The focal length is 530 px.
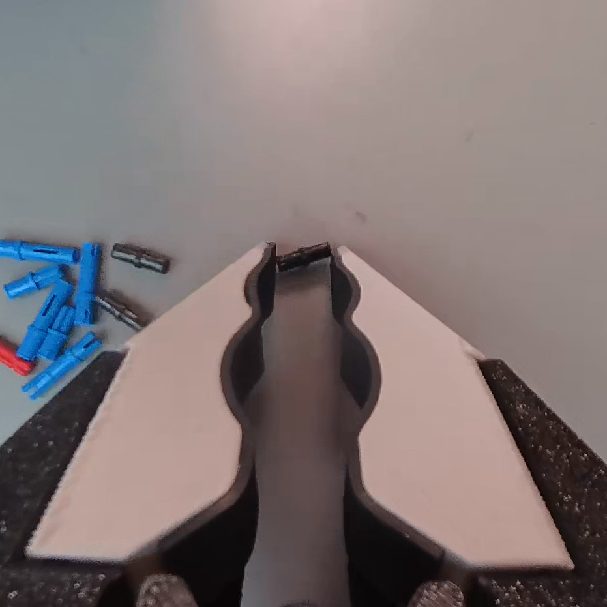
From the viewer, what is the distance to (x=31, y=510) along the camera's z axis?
0.068 meters

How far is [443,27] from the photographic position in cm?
17.1

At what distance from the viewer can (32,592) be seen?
0.194 ft

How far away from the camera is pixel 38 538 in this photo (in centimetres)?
6.5

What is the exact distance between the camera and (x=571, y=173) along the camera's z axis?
0.164 meters

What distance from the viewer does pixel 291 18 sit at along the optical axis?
0.558 ft

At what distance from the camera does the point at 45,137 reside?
0.161 metres
